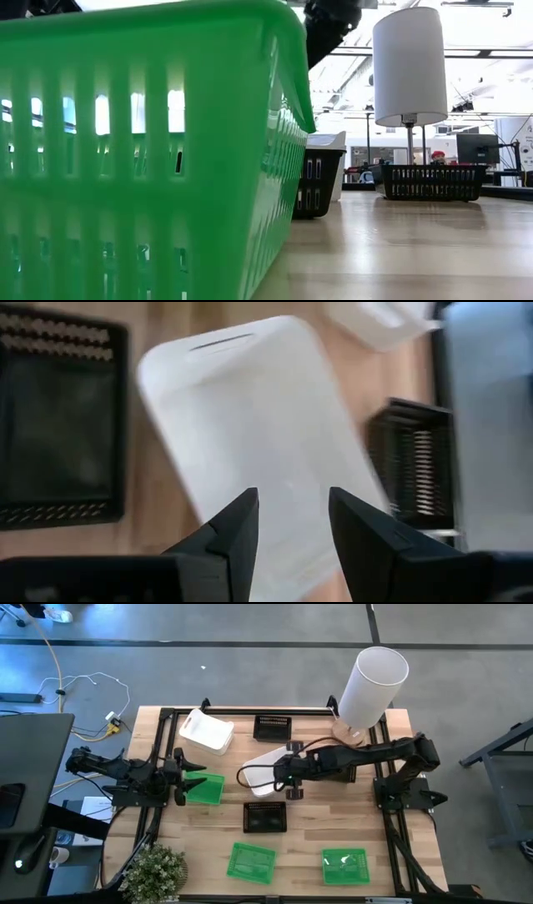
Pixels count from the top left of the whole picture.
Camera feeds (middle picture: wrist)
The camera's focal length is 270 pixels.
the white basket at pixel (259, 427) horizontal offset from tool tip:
2 centimeters to the left.
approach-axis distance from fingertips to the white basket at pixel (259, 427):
20 centimeters.
